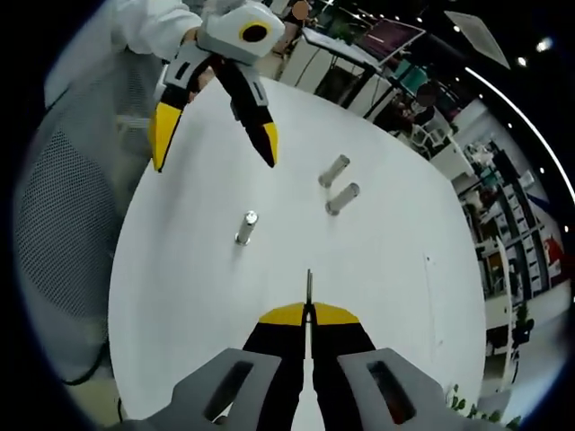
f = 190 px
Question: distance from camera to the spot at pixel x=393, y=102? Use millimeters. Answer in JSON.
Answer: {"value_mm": 1722}

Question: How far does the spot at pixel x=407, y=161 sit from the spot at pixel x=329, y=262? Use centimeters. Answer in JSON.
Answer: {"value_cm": 52.3}

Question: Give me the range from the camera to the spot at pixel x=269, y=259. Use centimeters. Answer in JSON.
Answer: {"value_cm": 23.2}

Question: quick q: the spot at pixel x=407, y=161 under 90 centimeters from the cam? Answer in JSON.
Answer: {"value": true}

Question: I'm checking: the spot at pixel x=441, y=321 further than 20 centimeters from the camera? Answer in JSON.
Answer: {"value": true}

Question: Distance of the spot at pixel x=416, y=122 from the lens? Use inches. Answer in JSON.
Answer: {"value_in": 68.9}

